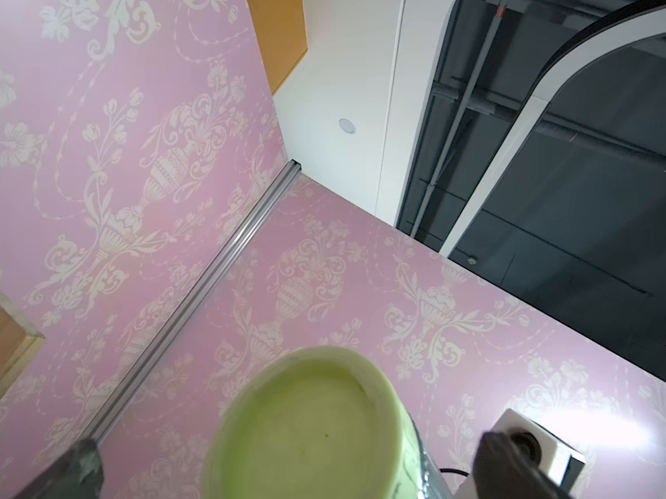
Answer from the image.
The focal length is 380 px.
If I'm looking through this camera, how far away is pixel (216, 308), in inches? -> 35.3 inches.
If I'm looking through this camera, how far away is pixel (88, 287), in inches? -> 22.9 inches.
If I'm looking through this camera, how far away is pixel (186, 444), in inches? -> 31.4 inches.
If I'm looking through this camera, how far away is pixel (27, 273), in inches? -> 18.5 inches.
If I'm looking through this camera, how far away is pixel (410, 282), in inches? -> 35.8 inches.
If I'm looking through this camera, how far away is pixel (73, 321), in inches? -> 23.1 inches.
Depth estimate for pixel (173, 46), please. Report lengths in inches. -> 19.8 inches.
